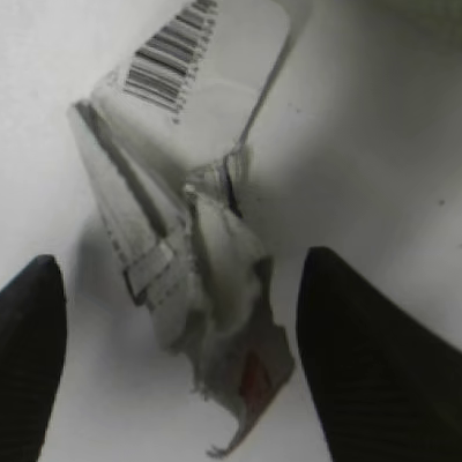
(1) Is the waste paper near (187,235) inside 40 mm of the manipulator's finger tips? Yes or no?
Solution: yes
